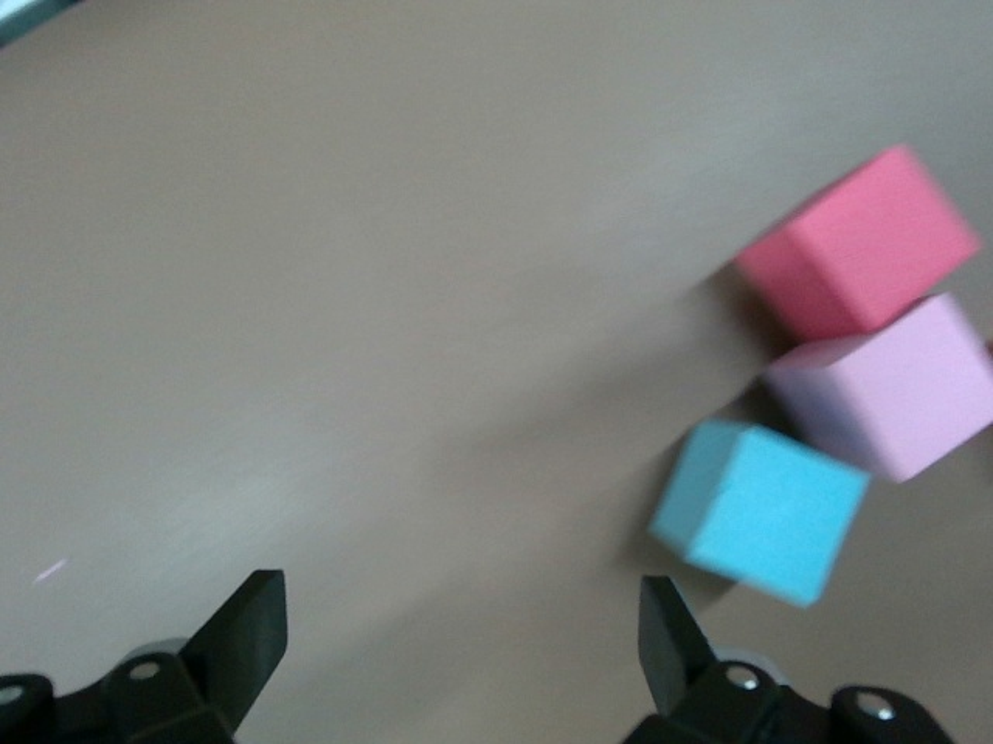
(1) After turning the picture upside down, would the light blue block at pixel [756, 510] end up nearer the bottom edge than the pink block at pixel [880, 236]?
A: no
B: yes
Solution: A
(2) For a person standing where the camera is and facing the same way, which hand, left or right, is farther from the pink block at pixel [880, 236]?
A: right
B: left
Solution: B
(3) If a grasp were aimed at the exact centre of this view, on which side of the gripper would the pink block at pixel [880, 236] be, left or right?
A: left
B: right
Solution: B
